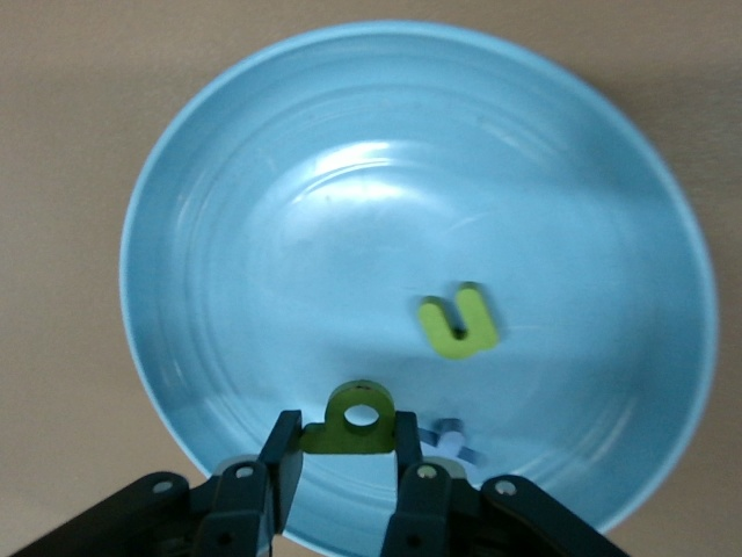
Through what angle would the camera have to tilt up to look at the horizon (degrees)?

67°

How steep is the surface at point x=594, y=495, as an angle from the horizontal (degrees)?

60°

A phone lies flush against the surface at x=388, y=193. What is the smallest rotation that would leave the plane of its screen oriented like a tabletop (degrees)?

0°

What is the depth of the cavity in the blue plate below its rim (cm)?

2.4 cm

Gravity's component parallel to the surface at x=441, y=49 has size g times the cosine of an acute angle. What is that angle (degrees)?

34°

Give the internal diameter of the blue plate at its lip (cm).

18.4 cm

